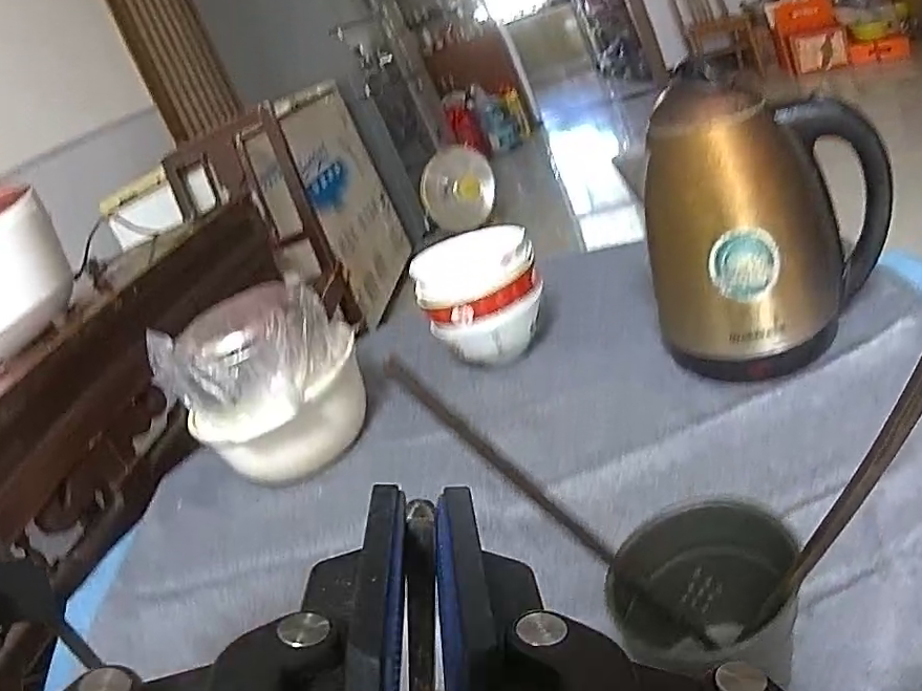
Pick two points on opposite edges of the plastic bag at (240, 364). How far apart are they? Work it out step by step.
Actual size ≈ 17.8 cm
Endpoints: (171, 394), (342, 322)
Size in pixels = √((342 - 171)² + (394 - 322)²) = 186 px
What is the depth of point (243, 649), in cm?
7.4
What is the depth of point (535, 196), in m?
3.114
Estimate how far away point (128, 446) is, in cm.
69.8
